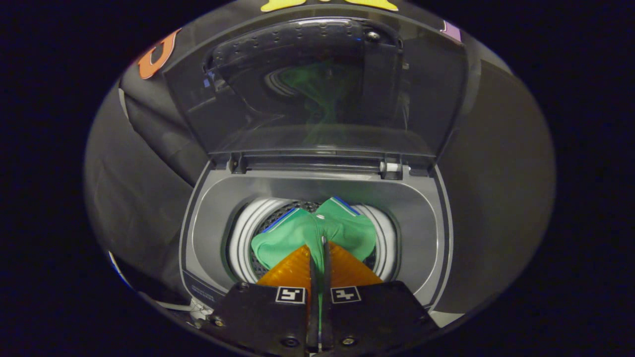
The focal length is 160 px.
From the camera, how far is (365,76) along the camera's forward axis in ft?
0.399

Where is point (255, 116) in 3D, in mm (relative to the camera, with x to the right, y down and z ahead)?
(-83, -91, 171)

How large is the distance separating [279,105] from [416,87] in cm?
15.7

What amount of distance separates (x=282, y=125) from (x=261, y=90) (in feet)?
0.187

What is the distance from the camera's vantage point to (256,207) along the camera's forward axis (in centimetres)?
25.9

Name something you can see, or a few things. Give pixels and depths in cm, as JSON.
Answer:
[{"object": "washing machine", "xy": [317, 198], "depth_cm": 24.7}]

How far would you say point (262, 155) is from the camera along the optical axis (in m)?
0.222

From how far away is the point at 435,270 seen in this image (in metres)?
0.122

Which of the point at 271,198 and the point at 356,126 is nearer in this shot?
the point at 356,126

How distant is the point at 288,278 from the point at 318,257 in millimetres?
42

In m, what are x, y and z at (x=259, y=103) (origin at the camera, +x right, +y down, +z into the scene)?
(-0.073, -0.104, 0.155)

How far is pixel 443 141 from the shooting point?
16.0 centimetres

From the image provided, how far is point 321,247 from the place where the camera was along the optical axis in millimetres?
129

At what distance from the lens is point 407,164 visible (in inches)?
7.77

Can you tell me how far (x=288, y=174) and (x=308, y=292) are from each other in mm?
178

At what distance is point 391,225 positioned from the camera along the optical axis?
0.745 feet

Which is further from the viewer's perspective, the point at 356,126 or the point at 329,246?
the point at 356,126

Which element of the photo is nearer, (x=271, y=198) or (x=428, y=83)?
(x=428, y=83)
